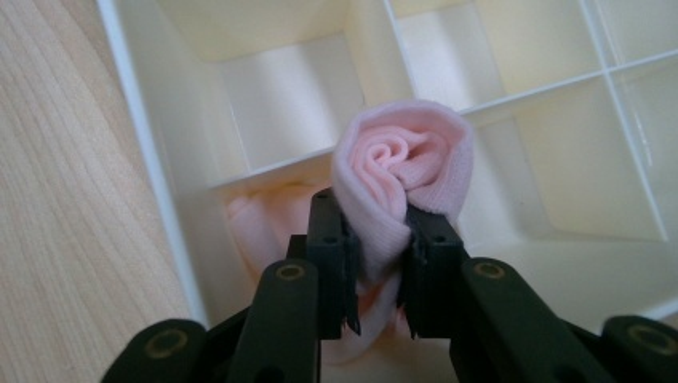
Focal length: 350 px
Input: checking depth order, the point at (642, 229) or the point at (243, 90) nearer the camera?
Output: point at (642, 229)
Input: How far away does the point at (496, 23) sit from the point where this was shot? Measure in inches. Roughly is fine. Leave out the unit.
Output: 6
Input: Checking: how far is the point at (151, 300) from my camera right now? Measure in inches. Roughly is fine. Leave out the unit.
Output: 5
